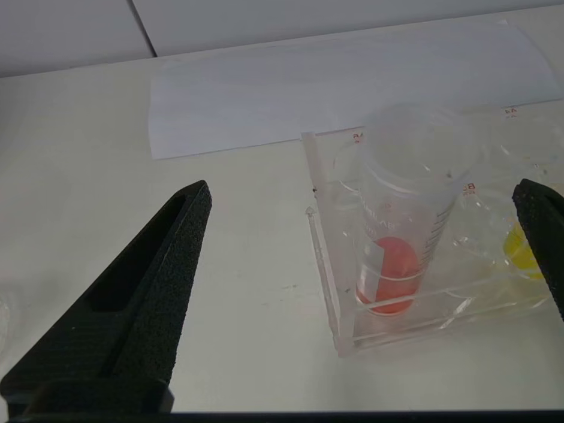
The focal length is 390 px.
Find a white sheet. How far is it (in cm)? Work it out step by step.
Position in the image: (240, 98)
Endpoints: (150, 110), (541, 54)
Size in pixels = √((541 − 150)² + (110 − 54)²) = 395 px
Physical size ≈ 30.8 cm
Distance from the camera = focal length × physical size ÷ size in pixels = 390 × 30.8 ÷ 395 = 30.4 cm
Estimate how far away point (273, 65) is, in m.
0.30
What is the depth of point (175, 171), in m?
0.25
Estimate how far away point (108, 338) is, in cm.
6.7
